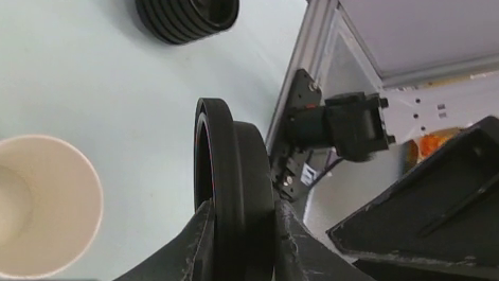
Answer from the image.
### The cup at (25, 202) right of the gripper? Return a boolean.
false

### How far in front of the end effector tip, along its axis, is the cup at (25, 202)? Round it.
about 10 centimeters

